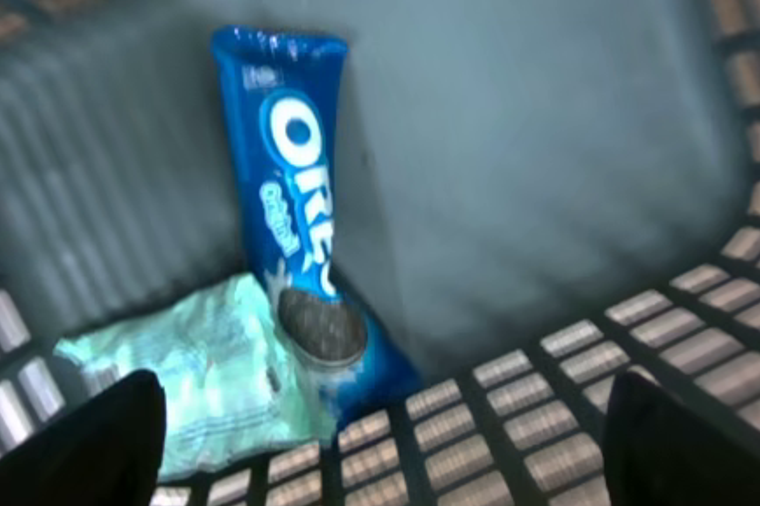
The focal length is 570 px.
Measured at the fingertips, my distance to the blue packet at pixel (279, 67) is 7.2 in.
